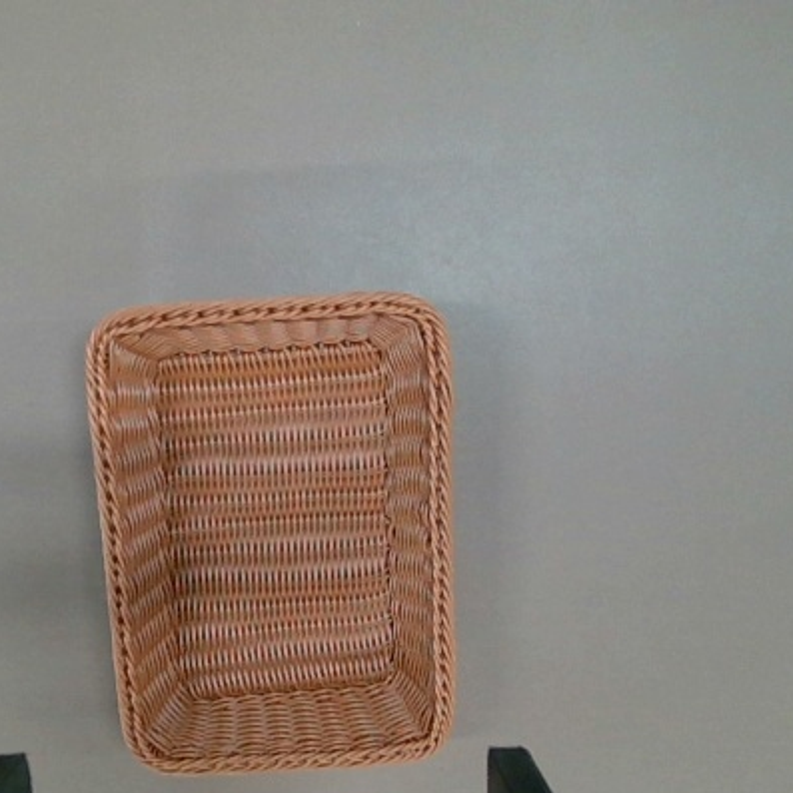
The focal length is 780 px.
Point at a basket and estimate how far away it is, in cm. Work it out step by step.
Location: (270, 434)
Opposite edges: (264, 301), (291, 768)
Span in pixels = √((291 − 264)² + (768 − 301)²) = 468 px
Actual span ≈ 34.0 cm
Depth = focal length × actual span / span in pixels = 780 × 34.0 / 468 = 56.7 cm
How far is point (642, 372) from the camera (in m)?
0.578
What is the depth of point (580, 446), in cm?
58.8
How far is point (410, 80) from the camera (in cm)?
53.9
